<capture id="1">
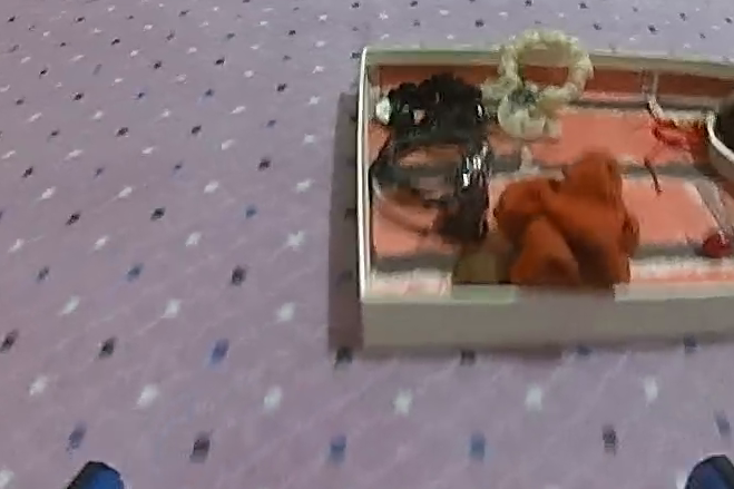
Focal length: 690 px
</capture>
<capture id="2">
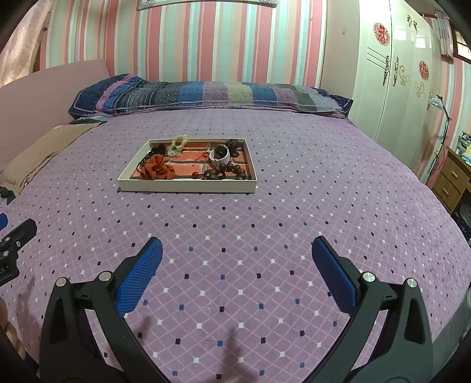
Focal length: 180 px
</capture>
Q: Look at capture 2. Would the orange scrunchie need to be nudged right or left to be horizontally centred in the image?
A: right
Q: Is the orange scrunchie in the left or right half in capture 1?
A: right
